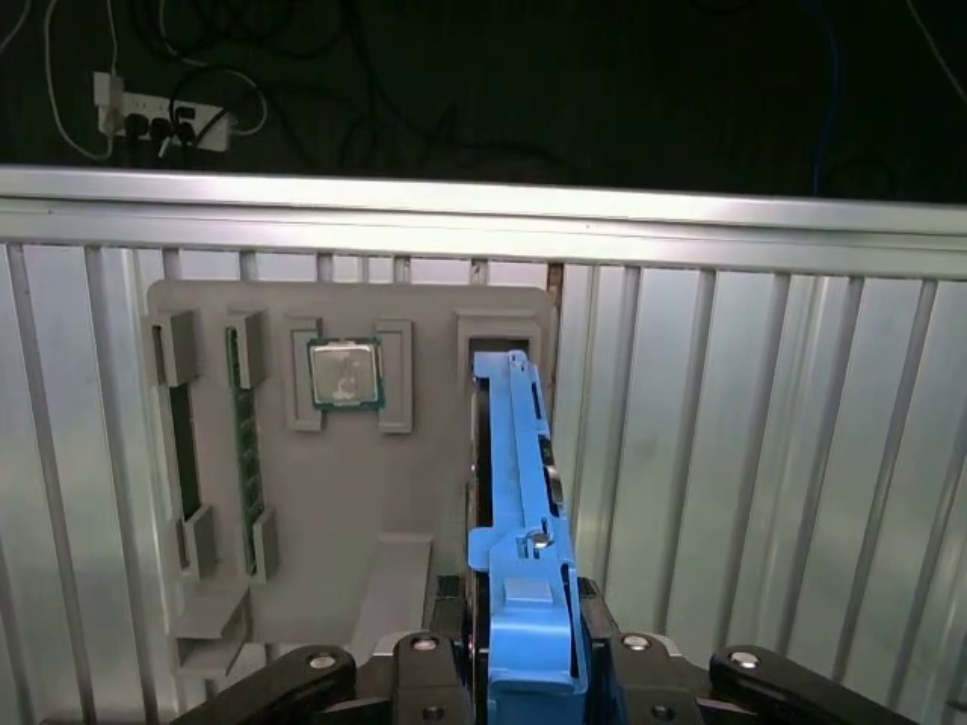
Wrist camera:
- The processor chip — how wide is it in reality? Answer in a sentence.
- The real width of the processor chip is roughly 0.035 metres.
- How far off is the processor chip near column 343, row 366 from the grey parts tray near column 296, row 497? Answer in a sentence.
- The processor chip near column 343, row 366 lies at a distance from the grey parts tray near column 296, row 497 of about 0.087 metres.
